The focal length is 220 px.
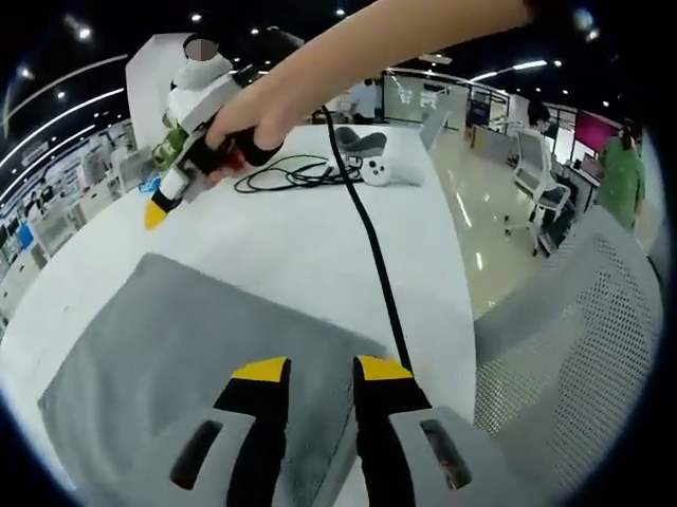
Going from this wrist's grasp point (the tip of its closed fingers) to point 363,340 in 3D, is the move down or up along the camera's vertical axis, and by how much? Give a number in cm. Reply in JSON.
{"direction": "down", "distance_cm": 2.3}

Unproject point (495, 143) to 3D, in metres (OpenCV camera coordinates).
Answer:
(3.827, -2.629, 3.647)

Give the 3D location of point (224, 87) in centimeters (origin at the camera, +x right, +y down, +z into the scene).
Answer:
(-9.8, -15.6, 14.5)

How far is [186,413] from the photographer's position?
121mm

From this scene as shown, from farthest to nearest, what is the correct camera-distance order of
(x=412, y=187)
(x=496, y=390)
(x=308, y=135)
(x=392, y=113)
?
1. (x=392, y=113)
2. (x=308, y=135)
3. (x=412, y=187)
4. (x=496, y=390)

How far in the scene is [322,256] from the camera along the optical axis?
0.277 meters

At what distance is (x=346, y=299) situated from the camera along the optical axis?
0.222m

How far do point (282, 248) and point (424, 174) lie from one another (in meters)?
0.422

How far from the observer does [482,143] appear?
380.6 cm

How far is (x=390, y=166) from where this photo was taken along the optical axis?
43.0cm

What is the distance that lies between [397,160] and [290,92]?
1.816 feet

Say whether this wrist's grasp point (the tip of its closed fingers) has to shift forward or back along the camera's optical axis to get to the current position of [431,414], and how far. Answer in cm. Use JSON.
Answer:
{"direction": "back", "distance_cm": 6.7}

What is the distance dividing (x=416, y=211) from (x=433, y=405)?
0.305 m

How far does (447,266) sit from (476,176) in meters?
3.638

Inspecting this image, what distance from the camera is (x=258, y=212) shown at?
0.372 m

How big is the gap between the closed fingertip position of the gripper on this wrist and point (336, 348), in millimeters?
62

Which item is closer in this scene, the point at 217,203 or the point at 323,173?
the point at 217,203

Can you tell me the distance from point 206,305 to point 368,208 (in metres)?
0.287

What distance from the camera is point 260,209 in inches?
15.07

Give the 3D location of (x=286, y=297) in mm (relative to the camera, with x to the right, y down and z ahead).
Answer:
(-46, 42, 225)

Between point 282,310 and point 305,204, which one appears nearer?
point 282,310

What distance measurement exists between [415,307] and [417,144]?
2.934ft

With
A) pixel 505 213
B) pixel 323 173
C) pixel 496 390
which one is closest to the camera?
pixel 496 390

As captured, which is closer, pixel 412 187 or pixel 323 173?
pixel 412 187

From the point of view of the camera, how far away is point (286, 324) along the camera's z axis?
0.198m

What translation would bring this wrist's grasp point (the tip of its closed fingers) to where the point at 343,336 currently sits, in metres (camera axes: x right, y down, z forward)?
(0.013, 0.020, 0.064)

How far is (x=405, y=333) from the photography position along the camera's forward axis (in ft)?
0.616
